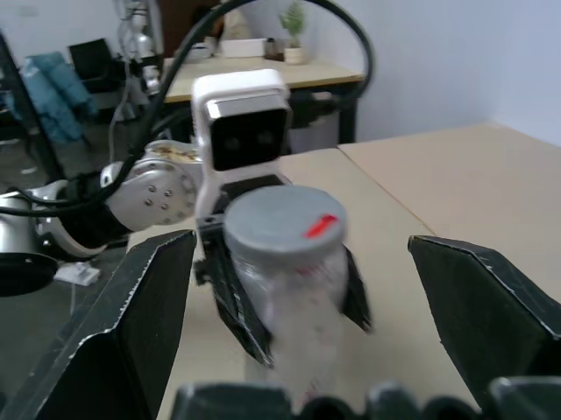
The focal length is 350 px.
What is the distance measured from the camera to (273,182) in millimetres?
205

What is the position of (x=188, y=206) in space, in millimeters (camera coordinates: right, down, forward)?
(-62, -4, 249)

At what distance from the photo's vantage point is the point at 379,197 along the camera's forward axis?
1.685 ft

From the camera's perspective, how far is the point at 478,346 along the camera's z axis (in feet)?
0.24

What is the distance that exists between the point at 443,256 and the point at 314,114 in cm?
13.0

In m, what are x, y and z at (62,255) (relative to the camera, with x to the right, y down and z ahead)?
(-0.167, 0.035, 0.270)

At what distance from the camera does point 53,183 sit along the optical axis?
0.26 meters

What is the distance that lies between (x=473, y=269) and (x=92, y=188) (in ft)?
0.80

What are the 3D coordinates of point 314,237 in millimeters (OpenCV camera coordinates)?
(14, 9, 119)

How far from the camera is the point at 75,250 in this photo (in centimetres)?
26.4

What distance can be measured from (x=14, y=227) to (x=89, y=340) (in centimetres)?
24.8

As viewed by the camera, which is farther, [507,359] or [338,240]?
[338,240]

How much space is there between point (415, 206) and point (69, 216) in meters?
0.42

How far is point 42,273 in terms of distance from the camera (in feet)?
0.88

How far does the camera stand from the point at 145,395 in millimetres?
65

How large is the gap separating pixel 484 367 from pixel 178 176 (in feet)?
0.68

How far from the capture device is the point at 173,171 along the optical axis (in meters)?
0.23

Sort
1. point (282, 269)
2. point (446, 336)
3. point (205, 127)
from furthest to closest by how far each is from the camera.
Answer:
point (205, 127)
point (282, 269)
point (446, 336)

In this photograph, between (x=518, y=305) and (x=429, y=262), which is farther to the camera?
(x=429, y=262)

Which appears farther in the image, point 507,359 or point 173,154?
point 173,154

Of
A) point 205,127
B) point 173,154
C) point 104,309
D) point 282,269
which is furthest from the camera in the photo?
point 173,154

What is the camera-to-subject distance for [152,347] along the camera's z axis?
68mm
